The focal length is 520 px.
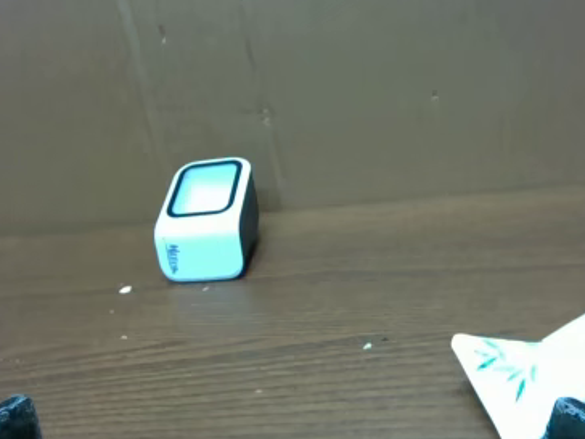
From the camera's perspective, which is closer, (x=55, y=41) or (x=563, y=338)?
(x=563, y=338)

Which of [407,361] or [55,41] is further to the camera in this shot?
[55,41]

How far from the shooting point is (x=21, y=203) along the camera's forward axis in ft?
2.40

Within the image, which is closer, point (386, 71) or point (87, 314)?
point (87, 314)

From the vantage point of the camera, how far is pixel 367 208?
0.61 meters

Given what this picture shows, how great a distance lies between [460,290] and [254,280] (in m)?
0.19

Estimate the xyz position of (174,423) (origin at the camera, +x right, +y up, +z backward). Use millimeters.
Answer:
(-81, -140, -352)

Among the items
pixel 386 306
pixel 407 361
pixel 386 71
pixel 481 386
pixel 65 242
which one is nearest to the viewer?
pixel 481 386

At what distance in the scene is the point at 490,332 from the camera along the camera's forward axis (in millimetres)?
379

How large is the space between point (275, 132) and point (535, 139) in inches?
11.34

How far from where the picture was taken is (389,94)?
0.57m

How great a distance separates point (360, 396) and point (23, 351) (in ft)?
1.03

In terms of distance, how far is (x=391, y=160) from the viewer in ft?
1.99

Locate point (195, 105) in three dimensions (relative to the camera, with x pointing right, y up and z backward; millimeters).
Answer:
(-116, 136, -624)

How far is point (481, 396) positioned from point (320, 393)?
10.6 centimetres

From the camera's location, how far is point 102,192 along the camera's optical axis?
698 millimetres

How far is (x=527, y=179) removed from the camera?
0.58 meters

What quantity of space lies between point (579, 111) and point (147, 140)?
1.621 feet

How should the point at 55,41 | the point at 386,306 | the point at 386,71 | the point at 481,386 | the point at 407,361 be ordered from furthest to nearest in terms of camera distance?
the point at 55,41 → the point at 386,71 → the point at 386,306 → the point at 407,361 → the point at 481,386

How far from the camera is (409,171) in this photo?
0.61 metres

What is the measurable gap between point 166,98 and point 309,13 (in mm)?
197

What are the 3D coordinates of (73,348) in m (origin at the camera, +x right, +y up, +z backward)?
(-0.194, -0.114, -0.457)

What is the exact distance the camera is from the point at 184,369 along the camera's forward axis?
1.322ft
